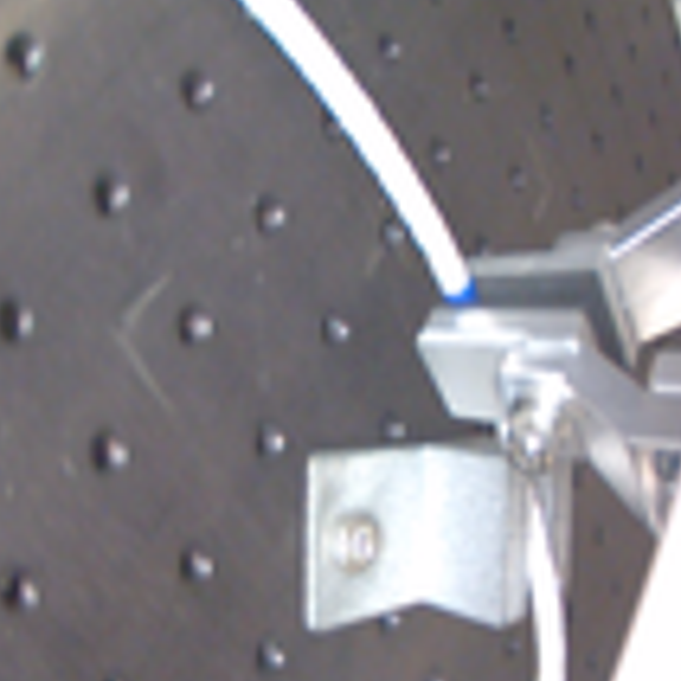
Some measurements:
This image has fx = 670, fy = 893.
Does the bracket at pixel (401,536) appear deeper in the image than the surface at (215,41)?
yep
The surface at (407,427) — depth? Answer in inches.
I'd say 6.4 in.
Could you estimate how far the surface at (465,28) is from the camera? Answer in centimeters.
I'd estimate 18.0 cm.
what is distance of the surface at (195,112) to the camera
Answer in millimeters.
About 130 mm from the camera.
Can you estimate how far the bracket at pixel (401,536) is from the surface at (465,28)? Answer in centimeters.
It comes to 10.5 cm.
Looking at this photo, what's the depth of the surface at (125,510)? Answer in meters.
It's roughly 0.117 m from the lens.
